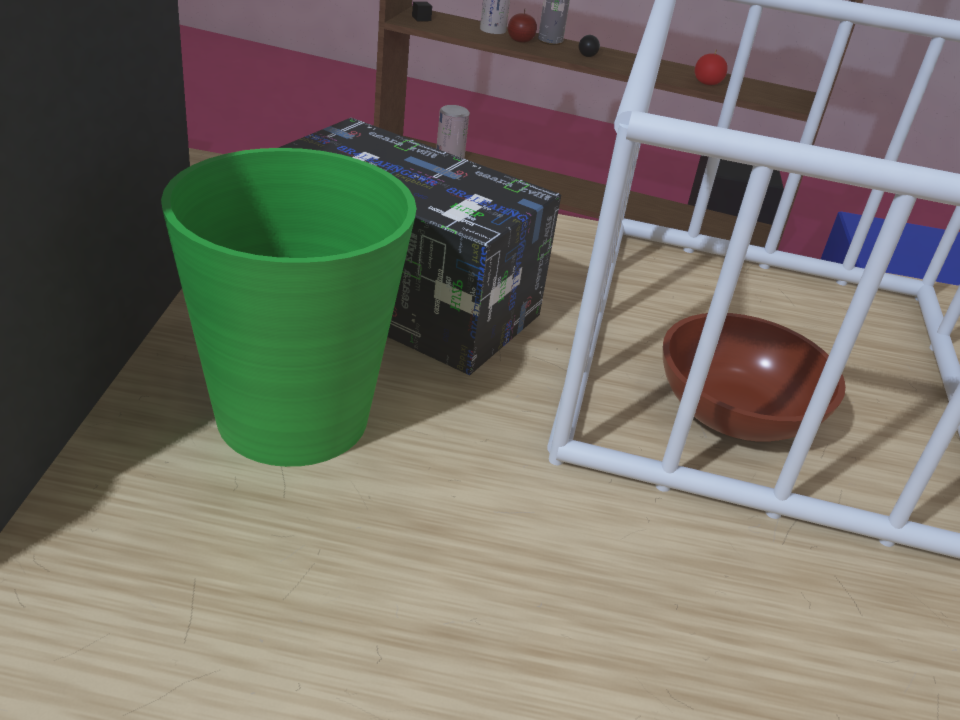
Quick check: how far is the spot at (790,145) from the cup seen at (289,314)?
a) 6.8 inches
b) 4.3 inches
a
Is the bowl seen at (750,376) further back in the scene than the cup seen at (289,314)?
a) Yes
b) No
a
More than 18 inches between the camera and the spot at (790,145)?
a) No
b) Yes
a
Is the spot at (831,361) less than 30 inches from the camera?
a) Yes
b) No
a
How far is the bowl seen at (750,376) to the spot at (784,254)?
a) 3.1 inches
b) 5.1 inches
b
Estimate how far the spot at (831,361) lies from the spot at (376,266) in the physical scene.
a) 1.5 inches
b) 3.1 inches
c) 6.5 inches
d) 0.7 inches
c
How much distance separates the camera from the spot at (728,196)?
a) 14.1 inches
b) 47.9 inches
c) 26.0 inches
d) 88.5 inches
d
